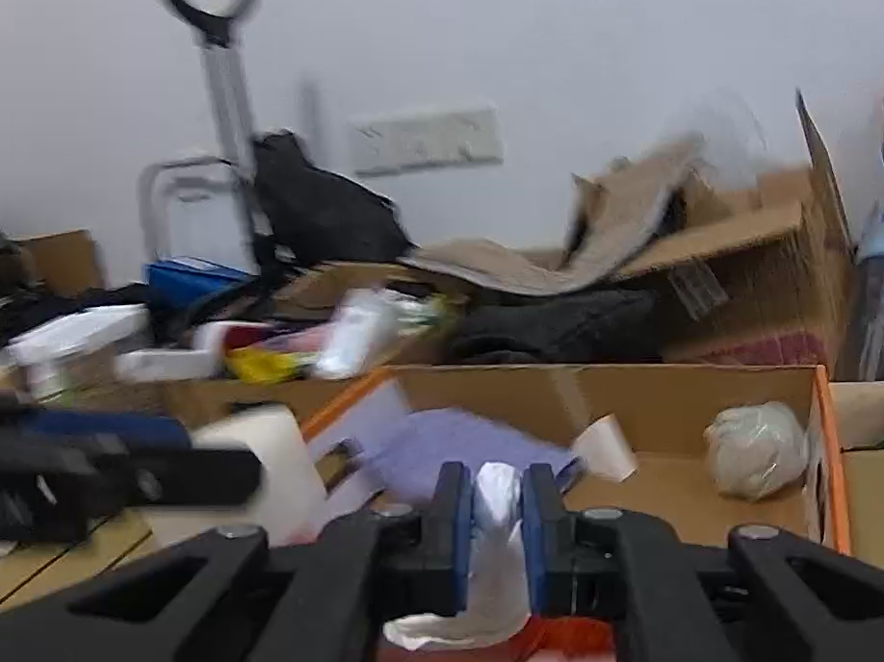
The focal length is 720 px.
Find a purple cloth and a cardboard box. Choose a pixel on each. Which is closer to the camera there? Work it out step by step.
Purple cloth: at (409, 452), depth ≈ 48.2 cm
Cardboard box: at (67, 266), depth ≈ 142.1 cm
Depths: 48.2 < 142.1
Closer to the camera: purple cloth
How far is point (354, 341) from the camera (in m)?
0.561
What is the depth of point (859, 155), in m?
0.896
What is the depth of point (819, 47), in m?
0.868
